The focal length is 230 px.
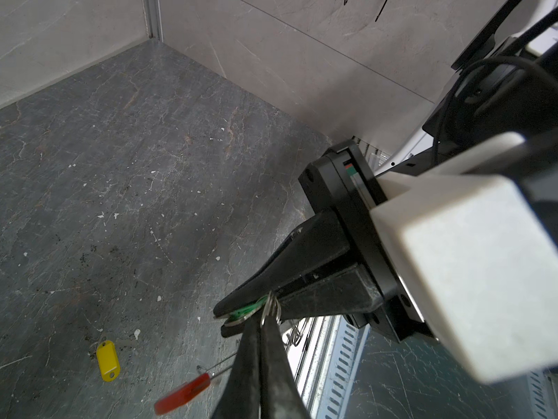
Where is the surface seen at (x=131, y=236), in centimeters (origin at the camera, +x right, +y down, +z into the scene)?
(-26.8, 4.6, 40.5)

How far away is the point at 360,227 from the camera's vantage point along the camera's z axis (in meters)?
0.115

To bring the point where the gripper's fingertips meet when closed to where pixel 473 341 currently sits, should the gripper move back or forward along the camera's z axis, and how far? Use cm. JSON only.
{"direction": "back", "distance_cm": 5.1}

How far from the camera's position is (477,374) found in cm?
4.6

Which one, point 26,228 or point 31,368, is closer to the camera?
point 31,368

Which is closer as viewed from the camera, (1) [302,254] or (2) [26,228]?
(1) [302,254]

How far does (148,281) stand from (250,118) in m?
0.460

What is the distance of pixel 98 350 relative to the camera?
0.319 metres

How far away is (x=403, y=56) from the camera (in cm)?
55.2

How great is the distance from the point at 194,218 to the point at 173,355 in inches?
8.59

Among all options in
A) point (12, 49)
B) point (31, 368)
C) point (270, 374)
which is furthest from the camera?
point (12, 49)

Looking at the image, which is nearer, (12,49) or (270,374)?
(270,374)

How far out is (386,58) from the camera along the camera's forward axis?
1.858 ft

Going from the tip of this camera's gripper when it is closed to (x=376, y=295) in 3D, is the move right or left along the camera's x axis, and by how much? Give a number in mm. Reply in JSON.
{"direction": "right", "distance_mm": 51}

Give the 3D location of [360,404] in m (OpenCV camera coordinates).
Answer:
(0.125, 0.285, 0.393)

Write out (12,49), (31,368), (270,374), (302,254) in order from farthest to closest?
1. (12,49)
2. (31,368)
3. (302,254)
4. (270,374)

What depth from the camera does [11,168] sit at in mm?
395

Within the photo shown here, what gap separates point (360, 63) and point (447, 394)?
2.178ft

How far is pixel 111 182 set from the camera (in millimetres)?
440

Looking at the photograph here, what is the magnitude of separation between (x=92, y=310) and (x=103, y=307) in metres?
0.014

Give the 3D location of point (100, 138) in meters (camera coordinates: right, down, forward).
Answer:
(-0.392, -0.145, 0.478)

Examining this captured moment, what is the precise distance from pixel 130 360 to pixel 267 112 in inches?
23.92

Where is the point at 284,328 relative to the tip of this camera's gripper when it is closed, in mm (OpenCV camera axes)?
(14, 136, 303)

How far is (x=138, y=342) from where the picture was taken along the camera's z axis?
0.341m

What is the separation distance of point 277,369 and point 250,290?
5.1cm

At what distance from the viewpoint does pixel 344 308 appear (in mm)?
111

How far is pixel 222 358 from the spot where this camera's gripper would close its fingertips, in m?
0.023
